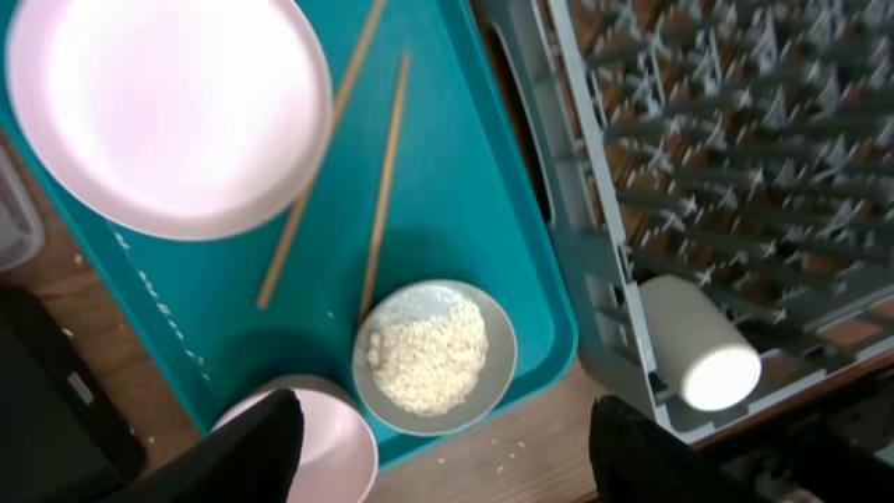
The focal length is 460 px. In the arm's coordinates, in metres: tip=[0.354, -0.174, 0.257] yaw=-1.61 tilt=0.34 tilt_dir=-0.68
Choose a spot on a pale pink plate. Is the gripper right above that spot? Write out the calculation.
Pale pink plate: pixel (340, 453)
Where the gripper would land: (377, 235)
Gap right in the image ≈ -0.033 m
Gap up in the image ≈ -0.172 m
Image right, in the arm's axes = (cos(yaw), sin(yaw)) = (cos(-1.61), sin(-1.61)) = (-0.039, -0.999)
Image up, in the arm's axes = (-sin(yaw), cos(yaw)) = (0.999, -0.039)
Move = gap right × image right + gap up × image up = -0.033 × (-0.039, -0.999) + (-0.172) × (0.999, -0.039) = (-0.171, 0.040) m
Goal = tip + move = (0.354, -0.174) + (-0.171, 0.040) = (0.183, -0.134) m
Length of the move = √((-0.171)² + 0.040²) = 0.176 m
Lined up (within 0.02 m)? 0.176 ≥ 0.02, so no
